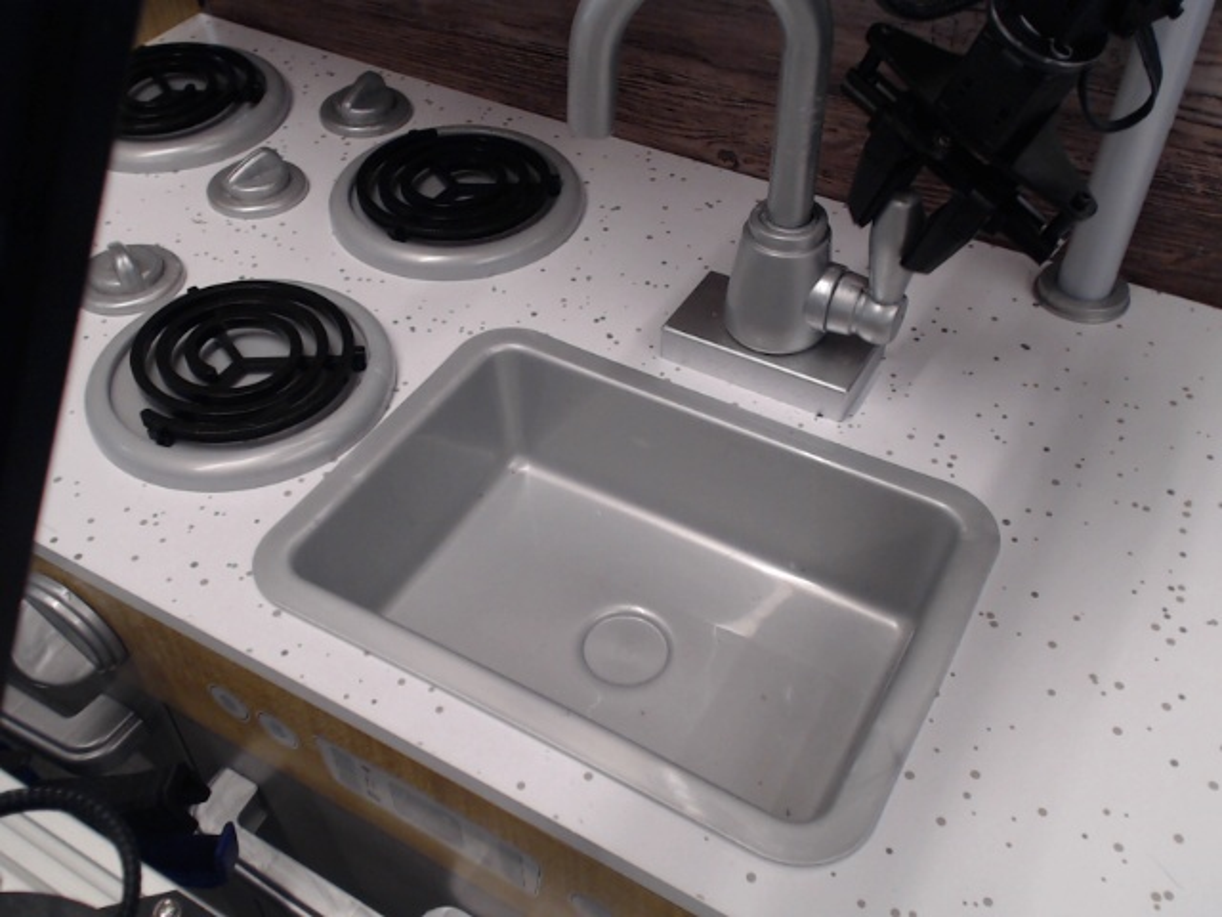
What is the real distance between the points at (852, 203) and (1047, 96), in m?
0.09
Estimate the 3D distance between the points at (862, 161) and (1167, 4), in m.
0.12
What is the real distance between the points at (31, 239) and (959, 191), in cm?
34.9
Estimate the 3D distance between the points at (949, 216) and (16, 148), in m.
0.35
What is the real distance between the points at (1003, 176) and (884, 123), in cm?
4.6
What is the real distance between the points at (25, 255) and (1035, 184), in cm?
34.4
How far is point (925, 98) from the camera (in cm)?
40.9
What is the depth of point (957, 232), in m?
0.42
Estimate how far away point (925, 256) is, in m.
0.44
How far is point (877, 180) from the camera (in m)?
0.44
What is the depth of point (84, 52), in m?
0.13
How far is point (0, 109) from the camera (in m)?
0.13
